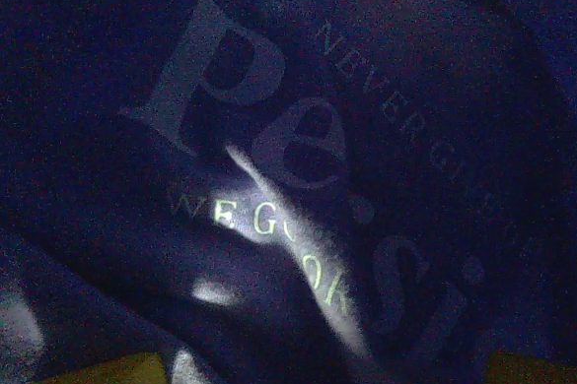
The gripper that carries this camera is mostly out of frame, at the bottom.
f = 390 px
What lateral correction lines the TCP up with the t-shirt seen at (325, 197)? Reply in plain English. 0.1 centimetres right, approximately.
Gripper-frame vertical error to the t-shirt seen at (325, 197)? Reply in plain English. Move 3.0 centimetres up.
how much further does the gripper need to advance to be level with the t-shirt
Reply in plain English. It's 3.9 centimetres.
